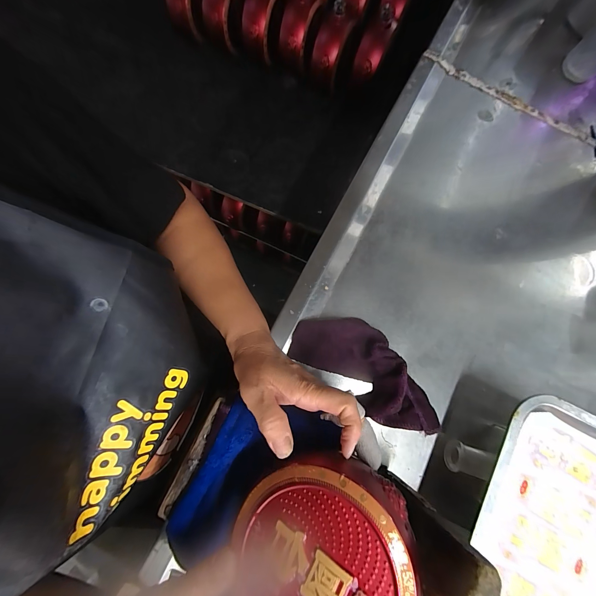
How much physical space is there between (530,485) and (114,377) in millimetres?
392

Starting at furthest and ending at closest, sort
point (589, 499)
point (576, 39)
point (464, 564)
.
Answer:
point (576, 39), point (589, 499), point (464, 564)

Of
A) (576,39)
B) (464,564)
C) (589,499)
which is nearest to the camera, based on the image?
(464,564)

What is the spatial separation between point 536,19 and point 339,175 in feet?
1.25

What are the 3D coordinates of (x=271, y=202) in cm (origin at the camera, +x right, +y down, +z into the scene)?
(-5.8, -21.1, 60.7)

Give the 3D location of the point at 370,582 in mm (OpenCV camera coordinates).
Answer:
(47, 185, 179)

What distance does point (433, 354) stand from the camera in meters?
0.34

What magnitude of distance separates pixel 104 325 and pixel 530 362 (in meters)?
0.46

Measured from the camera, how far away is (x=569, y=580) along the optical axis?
0.26m

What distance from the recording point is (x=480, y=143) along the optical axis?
18.92 inches

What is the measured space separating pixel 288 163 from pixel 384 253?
378 mm

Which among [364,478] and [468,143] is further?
[468,143]

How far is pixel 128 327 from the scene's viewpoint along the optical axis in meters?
0.21

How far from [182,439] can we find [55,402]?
201mm

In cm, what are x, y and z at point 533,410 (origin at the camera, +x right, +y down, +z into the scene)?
(23.5, 11.2, 27.5)

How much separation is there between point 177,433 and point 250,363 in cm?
17.3

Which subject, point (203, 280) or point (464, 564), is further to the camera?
point (203, 280)

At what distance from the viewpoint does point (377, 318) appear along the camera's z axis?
34.2 cm

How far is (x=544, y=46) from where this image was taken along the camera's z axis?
441 millimetres

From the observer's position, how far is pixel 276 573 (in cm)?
19.5

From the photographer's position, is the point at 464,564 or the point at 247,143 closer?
the point at 464,564

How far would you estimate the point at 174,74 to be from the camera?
697 mm

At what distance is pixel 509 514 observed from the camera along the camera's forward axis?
10.36 inches
